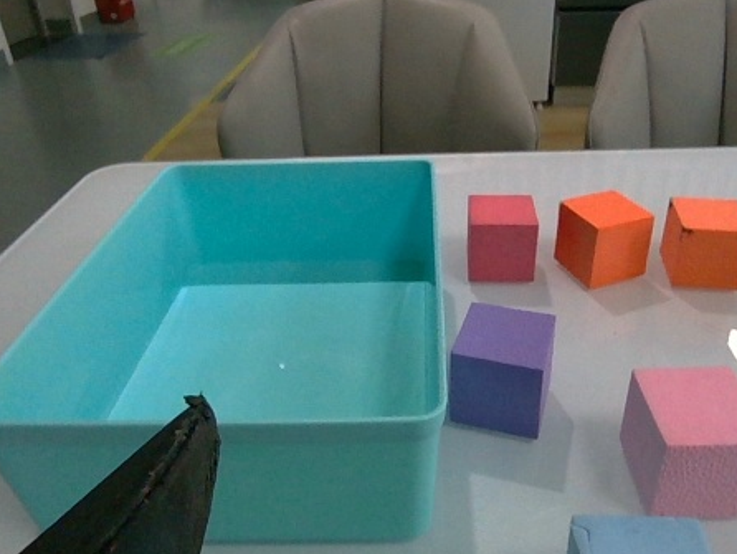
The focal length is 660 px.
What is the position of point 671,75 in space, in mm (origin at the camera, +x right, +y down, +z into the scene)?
(471, -313, 985)

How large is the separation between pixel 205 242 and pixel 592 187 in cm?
44.5

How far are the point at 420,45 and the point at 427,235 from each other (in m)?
0.55

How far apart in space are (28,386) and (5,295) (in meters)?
0.29

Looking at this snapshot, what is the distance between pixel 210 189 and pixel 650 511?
43.5 centimetres

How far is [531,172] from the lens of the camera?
80.7 cm

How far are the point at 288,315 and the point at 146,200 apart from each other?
14.8 centimetres

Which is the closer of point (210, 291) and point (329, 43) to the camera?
point (210, 291)

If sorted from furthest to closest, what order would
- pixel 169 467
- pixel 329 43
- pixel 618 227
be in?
pixel 329 43, pixel 618 227, pixel 169 467

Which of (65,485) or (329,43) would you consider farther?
(329,43)

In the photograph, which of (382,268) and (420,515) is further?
(382,268)

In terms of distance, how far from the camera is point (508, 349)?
0.41m

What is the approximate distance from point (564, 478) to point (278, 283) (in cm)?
31.1

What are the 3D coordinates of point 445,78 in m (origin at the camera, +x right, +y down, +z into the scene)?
(0.119, -0.306, 1.003)

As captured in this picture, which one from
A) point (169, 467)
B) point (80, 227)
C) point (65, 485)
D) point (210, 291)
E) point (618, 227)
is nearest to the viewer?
point (169, 467)

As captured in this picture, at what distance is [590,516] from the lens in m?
0.30

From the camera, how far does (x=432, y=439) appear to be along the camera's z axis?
0.32 metres

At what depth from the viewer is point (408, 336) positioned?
532 mm

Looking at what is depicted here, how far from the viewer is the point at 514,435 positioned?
0.43 m

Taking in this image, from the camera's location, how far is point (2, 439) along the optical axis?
12.86 inches

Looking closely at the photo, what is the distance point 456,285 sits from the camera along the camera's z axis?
23.32 inches

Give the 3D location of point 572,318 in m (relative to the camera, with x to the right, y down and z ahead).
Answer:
(0.169, 0.034, 0.539)

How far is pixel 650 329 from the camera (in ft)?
1.71
